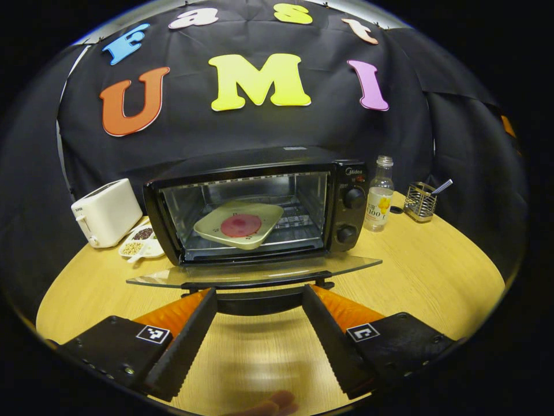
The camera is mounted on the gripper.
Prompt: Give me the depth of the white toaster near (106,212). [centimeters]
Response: Maybe 31.3 centimeters.

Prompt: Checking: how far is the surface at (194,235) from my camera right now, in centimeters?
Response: 31.7 centimeters, roughly.

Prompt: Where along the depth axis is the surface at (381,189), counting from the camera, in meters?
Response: Roughly 0.343 meters.

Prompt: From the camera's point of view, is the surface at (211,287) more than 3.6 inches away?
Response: Yes.

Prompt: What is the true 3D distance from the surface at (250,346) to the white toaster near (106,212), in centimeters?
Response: Roughly 46.3 centimeters.

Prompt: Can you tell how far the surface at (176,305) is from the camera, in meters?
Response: 0.095 meters from the camera.

